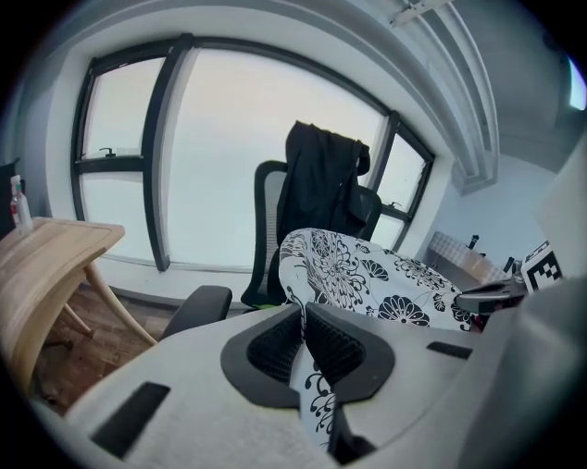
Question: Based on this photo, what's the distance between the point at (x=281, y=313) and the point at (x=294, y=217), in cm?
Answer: About 37.2 centimetres.

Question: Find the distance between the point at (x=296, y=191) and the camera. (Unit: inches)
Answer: About 17.4 inches.

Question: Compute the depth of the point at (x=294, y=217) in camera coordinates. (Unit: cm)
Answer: I'd say 44.6 centimetres.

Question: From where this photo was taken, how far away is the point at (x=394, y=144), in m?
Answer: Around 0.911 metres.

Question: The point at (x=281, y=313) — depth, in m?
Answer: 0.090 metres, roughly.

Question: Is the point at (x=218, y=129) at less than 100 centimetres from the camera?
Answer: Yes

